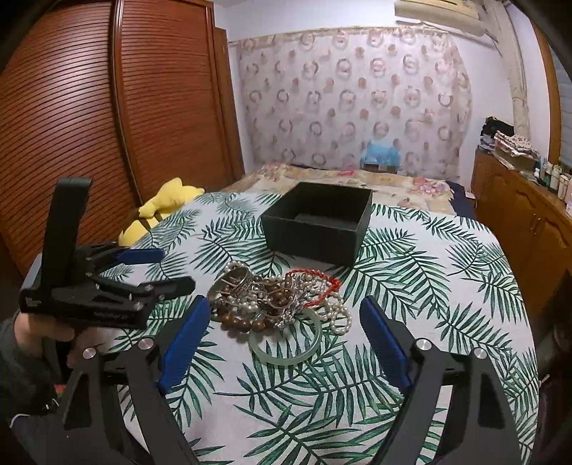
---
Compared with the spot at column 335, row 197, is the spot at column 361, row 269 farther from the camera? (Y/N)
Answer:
N.
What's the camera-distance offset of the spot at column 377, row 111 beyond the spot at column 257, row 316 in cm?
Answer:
Close to 144.0 centimeters.
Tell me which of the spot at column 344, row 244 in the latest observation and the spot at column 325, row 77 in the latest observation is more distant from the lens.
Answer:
The spot at column 325, row 77 in the latest observation sits farther back.
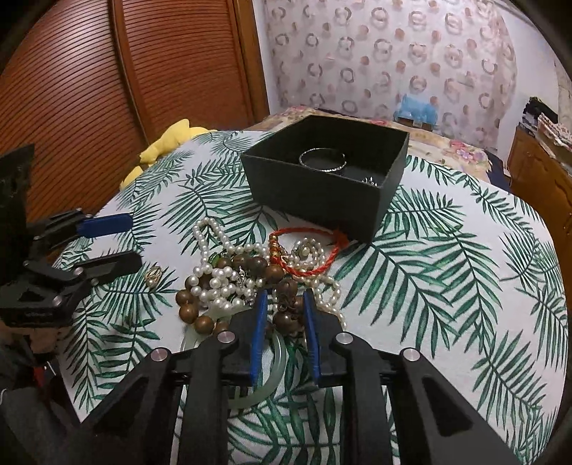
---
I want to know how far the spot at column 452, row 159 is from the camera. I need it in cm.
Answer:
That's 80.9 centimeters.
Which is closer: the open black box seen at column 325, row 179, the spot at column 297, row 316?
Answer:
The spot at column 297, row 316 is in front.
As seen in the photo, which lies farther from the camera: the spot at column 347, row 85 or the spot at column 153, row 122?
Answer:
That's the spot at column 347, row 85.
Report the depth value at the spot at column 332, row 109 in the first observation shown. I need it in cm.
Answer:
It's about 179.7 centimeters away.
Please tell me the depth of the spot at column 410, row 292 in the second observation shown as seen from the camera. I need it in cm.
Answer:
Roughly 13.8 centimeters.
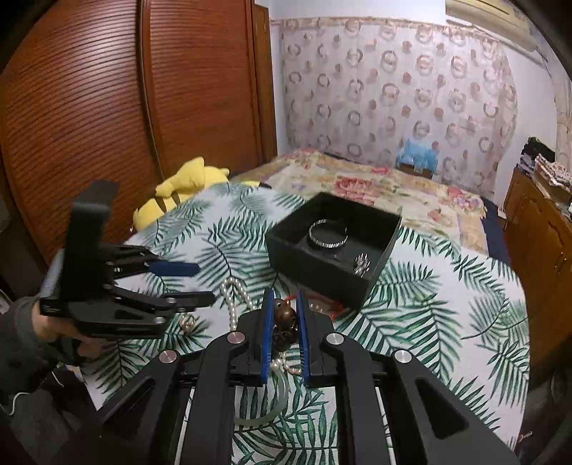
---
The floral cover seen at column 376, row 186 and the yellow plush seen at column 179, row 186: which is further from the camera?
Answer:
The more distant is the floral cover.
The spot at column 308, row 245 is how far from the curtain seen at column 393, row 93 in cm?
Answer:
roughly 195.2 centimeters
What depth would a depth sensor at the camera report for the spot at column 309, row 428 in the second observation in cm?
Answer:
Looks like 9.1 centimeters.
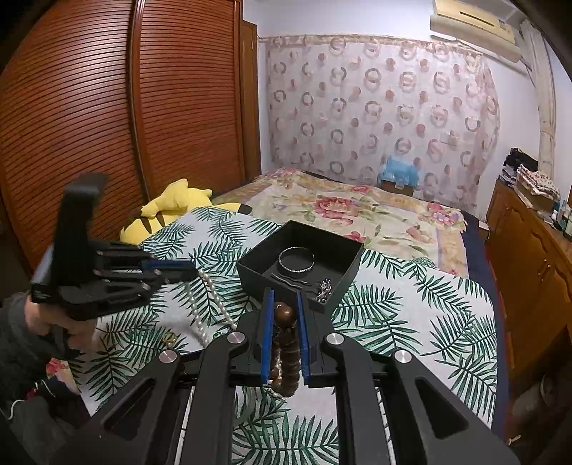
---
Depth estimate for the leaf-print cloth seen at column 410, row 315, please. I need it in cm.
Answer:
About 25.6 centimeters.
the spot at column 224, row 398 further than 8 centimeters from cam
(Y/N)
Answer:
N.
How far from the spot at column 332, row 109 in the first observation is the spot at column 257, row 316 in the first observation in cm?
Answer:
About 213.0 centimeters.
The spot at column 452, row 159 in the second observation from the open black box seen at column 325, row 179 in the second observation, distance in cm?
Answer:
Looks like 110.4 centimeters.
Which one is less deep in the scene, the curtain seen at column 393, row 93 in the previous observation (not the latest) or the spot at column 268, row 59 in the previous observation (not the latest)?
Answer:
The curtain seen at column 393, row 93 in the previous observation (not the latest) is nearer the lens.
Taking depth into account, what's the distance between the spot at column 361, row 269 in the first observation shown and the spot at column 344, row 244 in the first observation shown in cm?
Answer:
My estimate is 4.5 centimeters.
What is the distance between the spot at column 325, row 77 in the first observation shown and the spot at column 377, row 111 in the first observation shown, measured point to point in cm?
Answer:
Roughly 57.5 centimeters in a straight line.
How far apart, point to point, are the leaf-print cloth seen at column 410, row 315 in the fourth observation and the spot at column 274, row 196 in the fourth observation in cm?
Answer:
Around 109.6 centimeters.
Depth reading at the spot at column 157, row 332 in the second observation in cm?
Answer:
The camera is 14.2 centimeters from the spot at column 157, row 332 in the second observation.
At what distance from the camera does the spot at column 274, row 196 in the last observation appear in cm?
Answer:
I'd say 126.4 centimeters.
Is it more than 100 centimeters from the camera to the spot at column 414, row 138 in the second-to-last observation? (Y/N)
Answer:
Y.
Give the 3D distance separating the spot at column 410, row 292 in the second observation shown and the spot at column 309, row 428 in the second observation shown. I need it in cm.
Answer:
approx 11.3 centimeters
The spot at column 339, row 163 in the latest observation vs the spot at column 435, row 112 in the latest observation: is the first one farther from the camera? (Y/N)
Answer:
Y.
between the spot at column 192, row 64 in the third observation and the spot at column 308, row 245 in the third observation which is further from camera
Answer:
Farther: the spot at column 192, row 64 in the third observation
